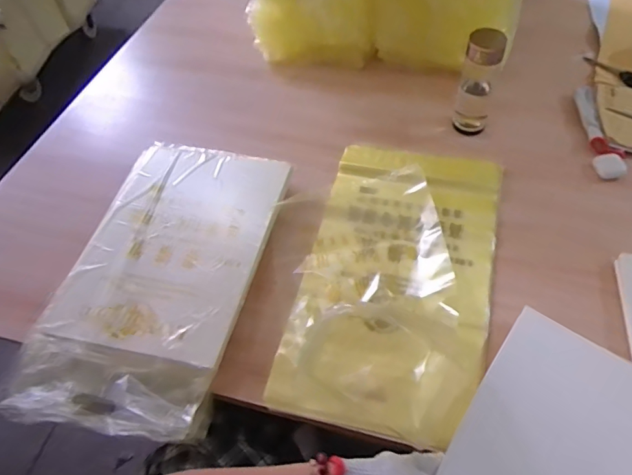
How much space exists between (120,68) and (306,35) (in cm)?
48.6

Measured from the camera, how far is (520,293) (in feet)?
2.227

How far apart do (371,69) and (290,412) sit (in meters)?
0.782

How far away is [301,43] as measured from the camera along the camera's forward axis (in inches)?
41.31

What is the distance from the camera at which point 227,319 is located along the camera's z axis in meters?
0.671

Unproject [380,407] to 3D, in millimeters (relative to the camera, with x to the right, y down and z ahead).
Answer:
(87, 227, 605)

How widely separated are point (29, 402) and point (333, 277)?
42.7 cm

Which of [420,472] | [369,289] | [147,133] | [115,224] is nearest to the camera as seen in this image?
[420,472]

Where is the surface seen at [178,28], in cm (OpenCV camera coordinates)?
(-37.0, -56.8, 127.9)

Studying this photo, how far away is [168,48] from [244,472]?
1.159 metres

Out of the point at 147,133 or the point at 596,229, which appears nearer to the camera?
the point at 596,229

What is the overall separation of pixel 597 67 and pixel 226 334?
938mm

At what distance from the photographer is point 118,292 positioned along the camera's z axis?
27.64 inches

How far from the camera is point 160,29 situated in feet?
4.108

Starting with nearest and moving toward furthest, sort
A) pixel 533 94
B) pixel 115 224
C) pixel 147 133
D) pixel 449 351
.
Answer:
pixel 449 351
pixel 115 224
pixel 533 94
pixel 147 133

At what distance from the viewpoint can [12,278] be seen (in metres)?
1.079

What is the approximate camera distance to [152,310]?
0.684 m

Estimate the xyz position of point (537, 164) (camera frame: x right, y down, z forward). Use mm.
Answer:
(412, -136, 814)

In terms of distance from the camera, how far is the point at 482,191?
793 mm

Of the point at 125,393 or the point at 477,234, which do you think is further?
the point at 477,234

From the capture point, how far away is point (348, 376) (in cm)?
64.0

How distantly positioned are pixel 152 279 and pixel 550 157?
0.722m

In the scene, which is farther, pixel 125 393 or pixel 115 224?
pixel 115 224
